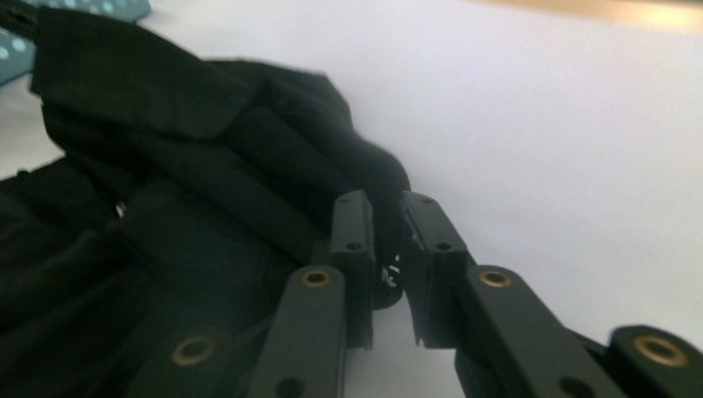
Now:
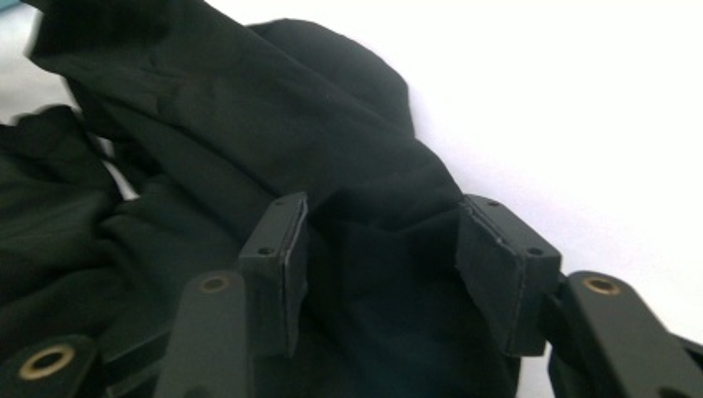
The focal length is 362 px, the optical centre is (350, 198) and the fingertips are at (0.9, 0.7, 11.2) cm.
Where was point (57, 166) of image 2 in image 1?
[69, 214]
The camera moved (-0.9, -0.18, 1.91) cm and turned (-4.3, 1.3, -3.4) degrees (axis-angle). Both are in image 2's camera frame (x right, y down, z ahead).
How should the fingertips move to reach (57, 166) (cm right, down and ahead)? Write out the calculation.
Match in image 1: (69, 214)
Lens distortion: small
Without the rotation = (69, 214) rotated by (4.3, -1.3, 3.4) degrees = (56, 170)
Disparity in y = 170 − 166 = 4 px, too small to triangulate
Estimated depth ≈ 19.1 cm
Right of the camera ≈ -15.7 cm
Down from the camera ≈ -1.7 cm
Offset = (right, down, depth) − fingertips = (-15.7, -1.7, 19.1) − (0.9, 0.7, 11.2) = (-16.6, -2.4, 7.9) cm
Between the fingers? no
